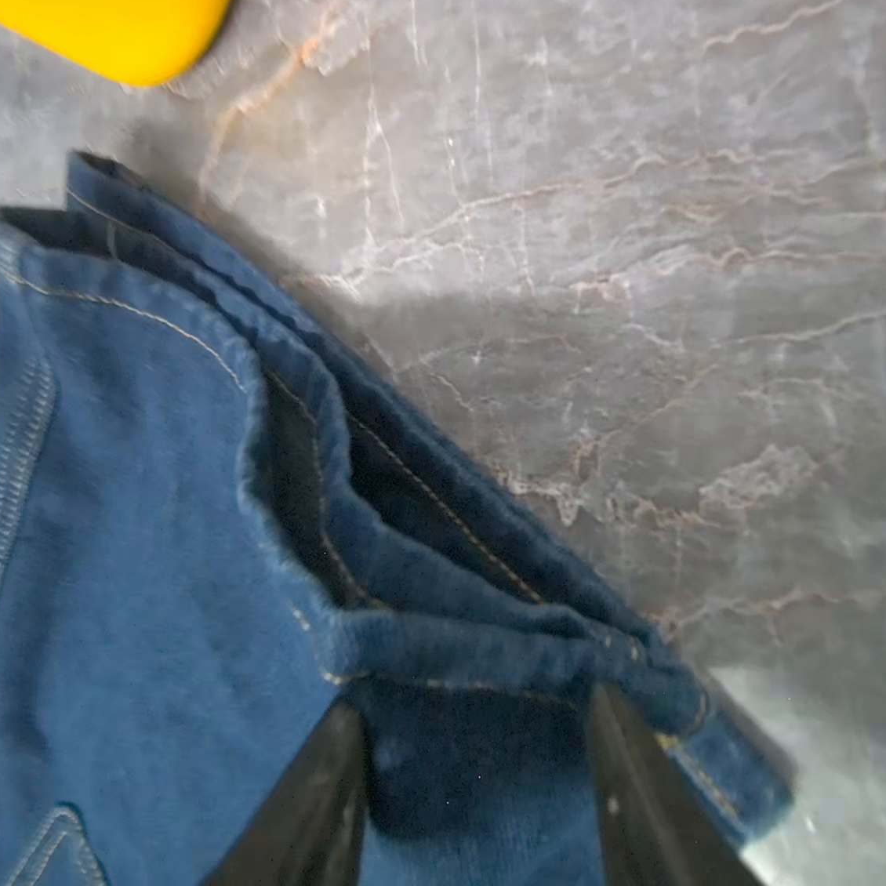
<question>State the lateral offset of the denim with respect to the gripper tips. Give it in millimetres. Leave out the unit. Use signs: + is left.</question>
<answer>105</answer>
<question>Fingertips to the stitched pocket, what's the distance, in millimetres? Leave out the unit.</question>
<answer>234</answer>
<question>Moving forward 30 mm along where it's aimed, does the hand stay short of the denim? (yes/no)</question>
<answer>Yes.</answer>
